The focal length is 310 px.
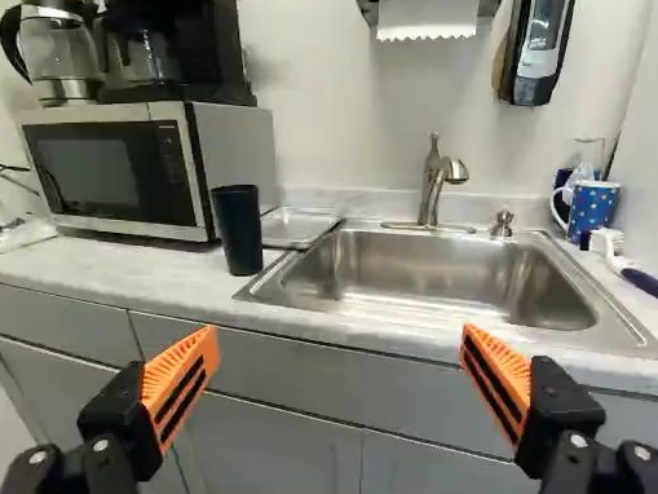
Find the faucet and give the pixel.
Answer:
(435, 188)

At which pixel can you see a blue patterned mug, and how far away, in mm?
[595,211], 681 mm

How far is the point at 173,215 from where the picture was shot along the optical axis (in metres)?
0.72

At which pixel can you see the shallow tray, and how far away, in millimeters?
(300,226), 923 millimeters

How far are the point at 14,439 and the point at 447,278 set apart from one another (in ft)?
4.54

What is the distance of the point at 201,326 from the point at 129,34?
681 millimetres

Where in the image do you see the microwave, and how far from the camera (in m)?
(111, 173), 0.727 m

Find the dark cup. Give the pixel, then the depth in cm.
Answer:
(237,229), 58.0 cm

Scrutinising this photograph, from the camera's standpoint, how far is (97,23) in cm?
70.2

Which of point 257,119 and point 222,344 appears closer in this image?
point 222,344

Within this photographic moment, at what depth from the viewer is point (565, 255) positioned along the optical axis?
2.190ft

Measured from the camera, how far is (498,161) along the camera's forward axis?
2.835 feet

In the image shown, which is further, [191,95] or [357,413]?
[191,95]

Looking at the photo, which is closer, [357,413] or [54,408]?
[357,413]

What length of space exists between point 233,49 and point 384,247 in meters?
0.64

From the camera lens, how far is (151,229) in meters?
0.75

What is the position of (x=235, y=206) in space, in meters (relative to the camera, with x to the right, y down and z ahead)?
(-0.166, -0.071, 0.560)

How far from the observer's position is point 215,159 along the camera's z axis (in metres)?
0.71

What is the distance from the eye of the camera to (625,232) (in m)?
0.63

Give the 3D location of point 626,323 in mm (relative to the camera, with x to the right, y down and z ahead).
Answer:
(429, 111, 421)

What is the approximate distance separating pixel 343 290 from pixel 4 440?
3.641 feet

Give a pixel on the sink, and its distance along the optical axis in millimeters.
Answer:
(435,270), 841 millimeters

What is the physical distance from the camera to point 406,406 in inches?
18.01
